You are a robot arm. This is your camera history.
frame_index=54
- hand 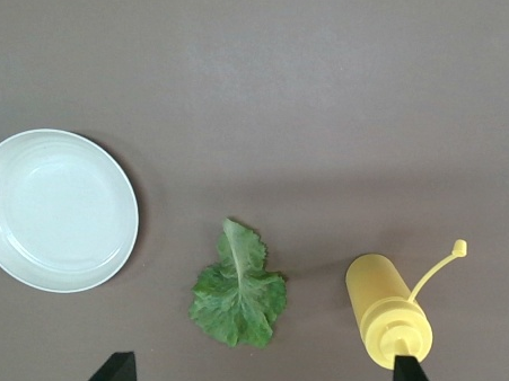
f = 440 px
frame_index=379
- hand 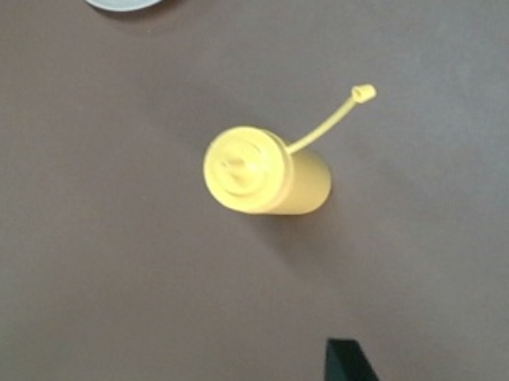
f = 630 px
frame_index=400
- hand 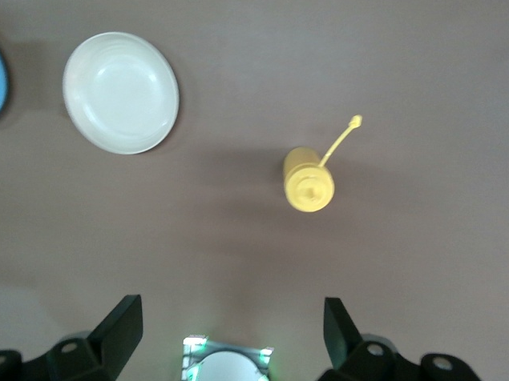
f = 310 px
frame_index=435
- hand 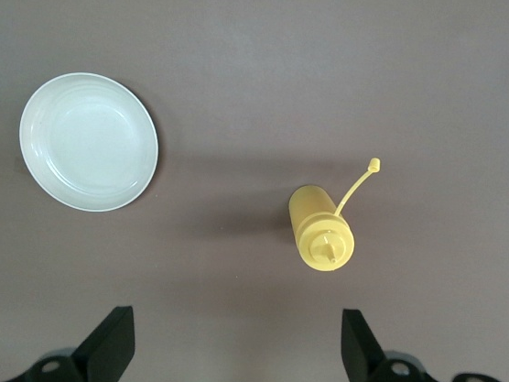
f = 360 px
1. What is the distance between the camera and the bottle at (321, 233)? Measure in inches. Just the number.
14.9
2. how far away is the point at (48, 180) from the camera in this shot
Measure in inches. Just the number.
21.0
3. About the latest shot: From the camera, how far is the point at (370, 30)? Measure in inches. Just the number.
19.0
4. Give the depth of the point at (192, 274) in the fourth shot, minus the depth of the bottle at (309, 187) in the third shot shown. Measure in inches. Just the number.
7.3
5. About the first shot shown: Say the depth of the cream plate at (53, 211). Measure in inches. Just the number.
22.1
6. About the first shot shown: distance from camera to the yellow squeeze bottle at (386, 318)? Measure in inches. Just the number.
14.8
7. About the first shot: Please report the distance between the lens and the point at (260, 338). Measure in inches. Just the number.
21.5
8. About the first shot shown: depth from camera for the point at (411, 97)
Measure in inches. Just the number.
19.6
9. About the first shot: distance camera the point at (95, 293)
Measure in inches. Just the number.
22.8
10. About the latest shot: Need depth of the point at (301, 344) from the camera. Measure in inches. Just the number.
23.9
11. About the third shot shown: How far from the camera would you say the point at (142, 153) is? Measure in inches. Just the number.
22.8
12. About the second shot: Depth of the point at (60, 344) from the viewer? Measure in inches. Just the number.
27.1
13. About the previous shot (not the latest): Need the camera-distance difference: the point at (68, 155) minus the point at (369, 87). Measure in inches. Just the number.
3.1
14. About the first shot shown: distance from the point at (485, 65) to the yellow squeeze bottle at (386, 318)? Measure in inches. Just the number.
12.5
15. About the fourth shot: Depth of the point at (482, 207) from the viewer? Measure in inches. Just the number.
21.2
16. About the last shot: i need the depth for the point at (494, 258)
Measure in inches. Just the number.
21.9
